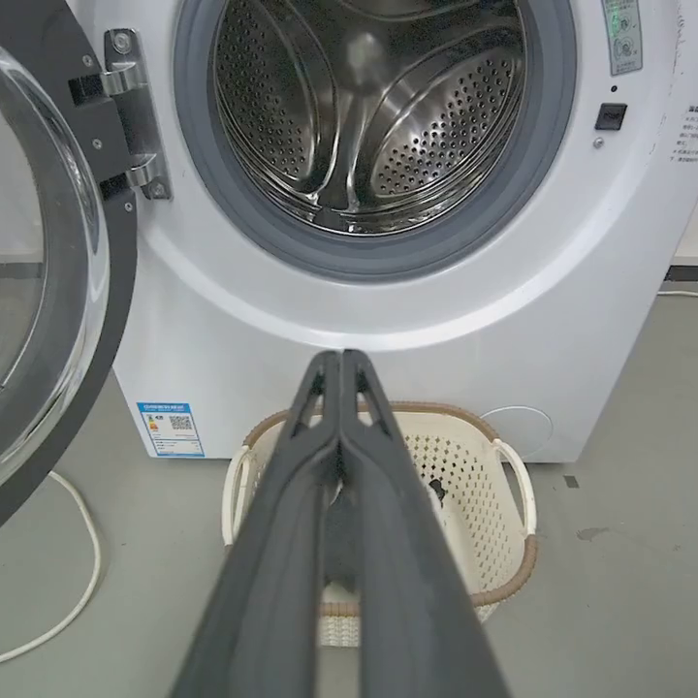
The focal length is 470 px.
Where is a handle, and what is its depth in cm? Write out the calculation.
Location: (505, 449)
Edges: (504, 442), (536, 525)
Apparent size = √((536 − 504)² + (525 − 442)²) = 89 px
True size ≈ 9.3 cm
Distance = focal length × true size ÷ apparent size = 470 × 9.3 ÷ 89 = 49.1 cm
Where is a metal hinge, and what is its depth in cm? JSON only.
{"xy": [126, 85], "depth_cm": 37.8}
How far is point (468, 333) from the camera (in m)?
0.518
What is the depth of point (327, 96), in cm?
70.7
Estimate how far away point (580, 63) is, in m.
0.376
